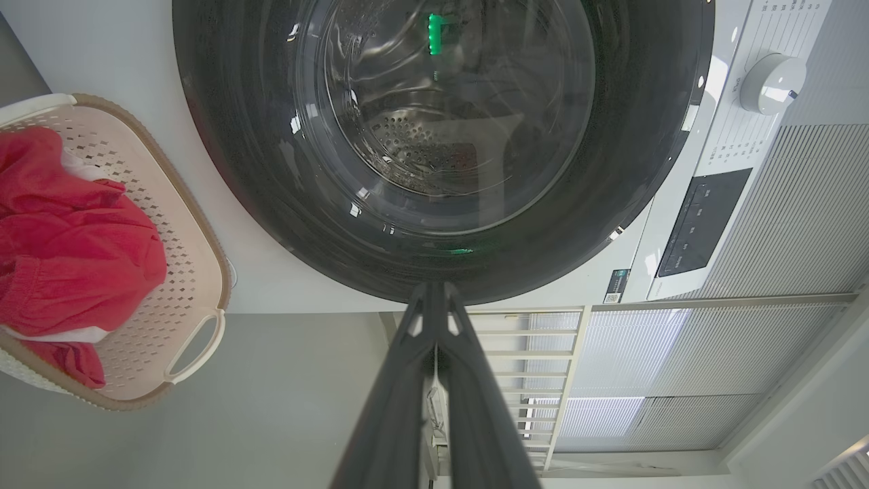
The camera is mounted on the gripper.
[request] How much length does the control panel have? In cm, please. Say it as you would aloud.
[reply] Fifteen centimetres
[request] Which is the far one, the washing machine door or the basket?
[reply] The basket
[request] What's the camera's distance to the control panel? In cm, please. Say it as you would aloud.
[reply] Forty-two centimetres
